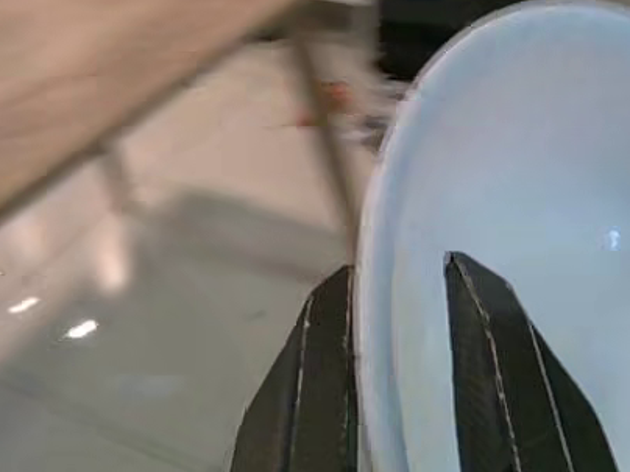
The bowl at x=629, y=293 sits 15.0 centimetres from the camera.
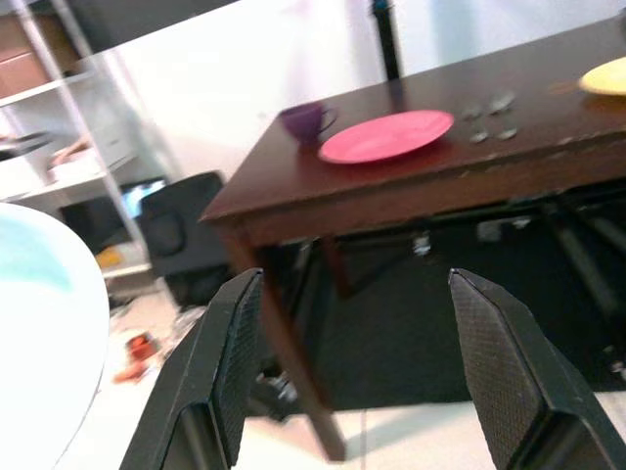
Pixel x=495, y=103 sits 63.3 centimetres from the camera.
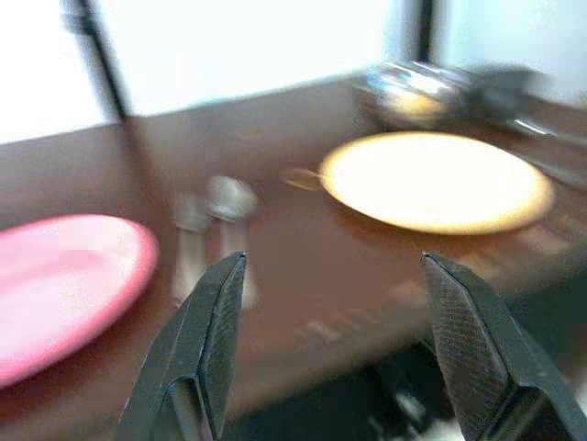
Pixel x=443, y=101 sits 51.0 centimetres from the camera.
